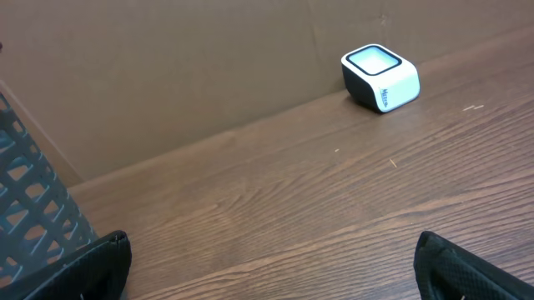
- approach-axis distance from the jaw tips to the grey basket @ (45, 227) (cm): 9.4
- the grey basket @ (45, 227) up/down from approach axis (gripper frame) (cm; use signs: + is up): -7.8
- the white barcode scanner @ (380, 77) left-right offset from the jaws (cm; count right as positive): 19.1
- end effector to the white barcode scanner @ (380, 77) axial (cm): 39.5
